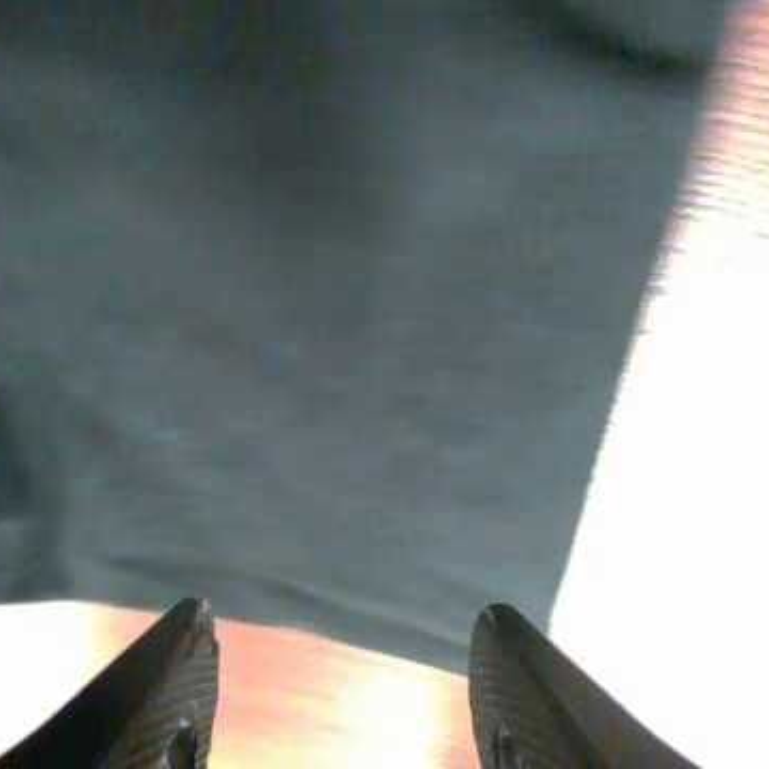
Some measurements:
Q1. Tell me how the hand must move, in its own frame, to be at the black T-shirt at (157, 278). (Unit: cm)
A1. 4.6 to the left, then 2.3 up, then 9.4 forward

